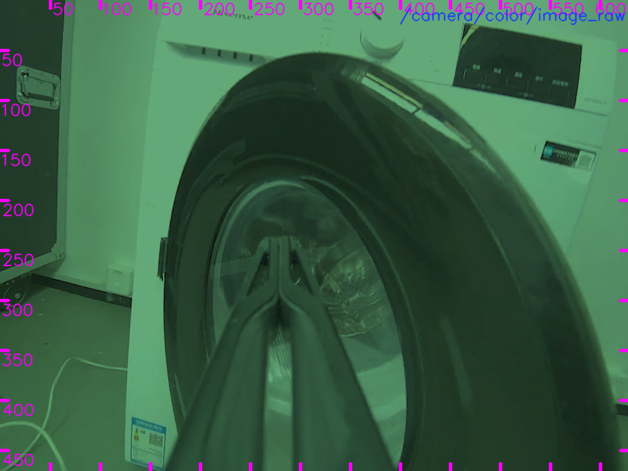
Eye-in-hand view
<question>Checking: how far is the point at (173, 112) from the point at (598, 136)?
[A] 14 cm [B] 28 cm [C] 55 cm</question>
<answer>C</answer>
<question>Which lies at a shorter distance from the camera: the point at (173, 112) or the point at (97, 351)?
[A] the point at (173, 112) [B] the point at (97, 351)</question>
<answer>A</answer>
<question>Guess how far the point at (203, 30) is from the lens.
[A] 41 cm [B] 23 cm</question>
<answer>A</answer>
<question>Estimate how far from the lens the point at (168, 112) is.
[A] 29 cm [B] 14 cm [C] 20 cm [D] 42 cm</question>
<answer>D</answer>
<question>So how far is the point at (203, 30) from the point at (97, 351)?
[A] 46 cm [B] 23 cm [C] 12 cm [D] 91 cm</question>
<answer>D</answer>
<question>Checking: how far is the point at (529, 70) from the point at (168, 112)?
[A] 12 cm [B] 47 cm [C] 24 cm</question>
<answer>B</answer>
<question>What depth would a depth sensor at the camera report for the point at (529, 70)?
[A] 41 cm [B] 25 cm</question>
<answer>A</answer>
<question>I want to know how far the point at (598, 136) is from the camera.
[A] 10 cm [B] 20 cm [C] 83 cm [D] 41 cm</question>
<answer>D</answer>
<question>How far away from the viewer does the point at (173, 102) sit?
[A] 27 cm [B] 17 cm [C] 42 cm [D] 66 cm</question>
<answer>C</answer>
